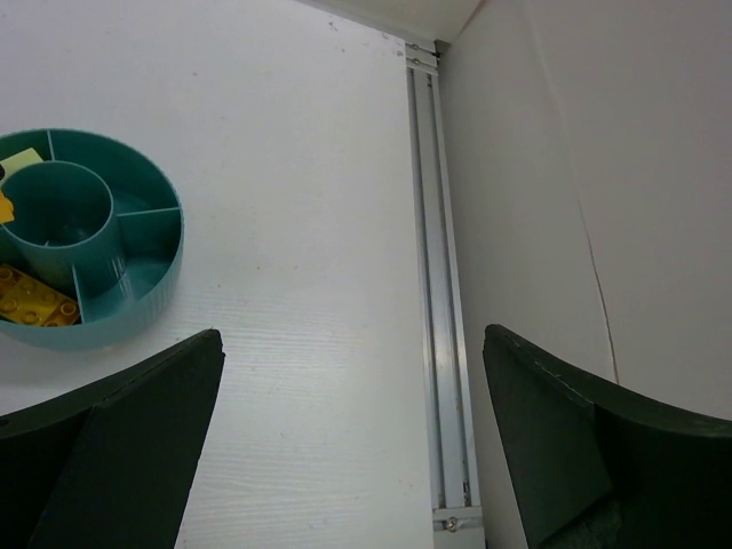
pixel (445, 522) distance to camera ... 17 inches
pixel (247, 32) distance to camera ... 21 inches
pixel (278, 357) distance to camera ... 16 inches
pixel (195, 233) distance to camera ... 17 inches
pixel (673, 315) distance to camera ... 13 inches
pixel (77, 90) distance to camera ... 17 inches
